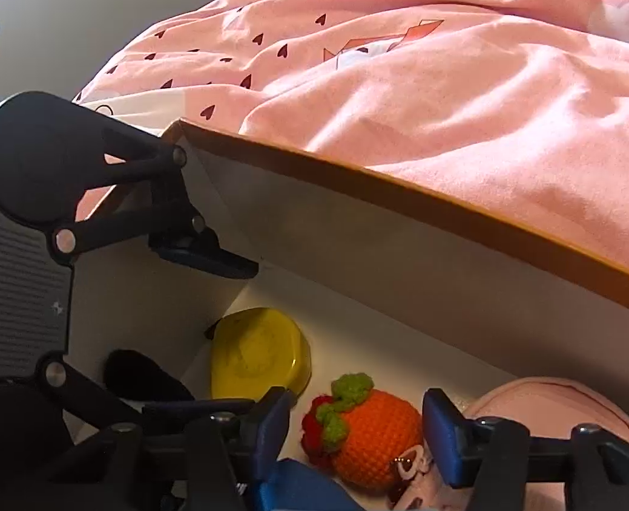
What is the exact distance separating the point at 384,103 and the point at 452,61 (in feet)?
0.22

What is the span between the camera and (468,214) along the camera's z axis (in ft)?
0.40

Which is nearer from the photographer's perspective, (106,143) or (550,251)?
(550,251)

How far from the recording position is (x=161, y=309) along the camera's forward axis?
214 millimetres

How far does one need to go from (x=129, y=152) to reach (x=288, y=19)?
32.7cm

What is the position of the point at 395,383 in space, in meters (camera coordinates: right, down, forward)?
(0.038, 0.061, 0.207)

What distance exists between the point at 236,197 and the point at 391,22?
10.76 inches

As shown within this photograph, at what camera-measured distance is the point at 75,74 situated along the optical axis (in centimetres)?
107.6

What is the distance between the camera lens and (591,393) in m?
0.14

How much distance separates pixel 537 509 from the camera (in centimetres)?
10.2

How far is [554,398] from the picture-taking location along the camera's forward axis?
13.9cm

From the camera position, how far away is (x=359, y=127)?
0.914 ft

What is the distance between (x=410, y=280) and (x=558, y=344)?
0.06 m

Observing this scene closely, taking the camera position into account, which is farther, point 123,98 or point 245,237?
point 123,98

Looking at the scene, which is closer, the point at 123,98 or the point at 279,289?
the point at 279,289

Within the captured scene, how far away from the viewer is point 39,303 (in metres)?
0.13

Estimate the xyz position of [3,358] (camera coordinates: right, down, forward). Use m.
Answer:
(-0.097, 0.029, 0.114)

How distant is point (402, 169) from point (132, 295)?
0.529 ft

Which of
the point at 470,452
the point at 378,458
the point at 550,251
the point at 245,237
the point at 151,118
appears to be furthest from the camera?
the point at 151,118

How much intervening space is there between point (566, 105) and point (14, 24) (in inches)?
49.26

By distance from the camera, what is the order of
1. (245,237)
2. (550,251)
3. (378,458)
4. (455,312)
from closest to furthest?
(550,251) → (378,458) → (455,312) → (245,237)

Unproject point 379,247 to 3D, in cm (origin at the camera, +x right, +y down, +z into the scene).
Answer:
(2.4, -0.3, 16.8)

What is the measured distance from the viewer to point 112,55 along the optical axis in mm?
1123
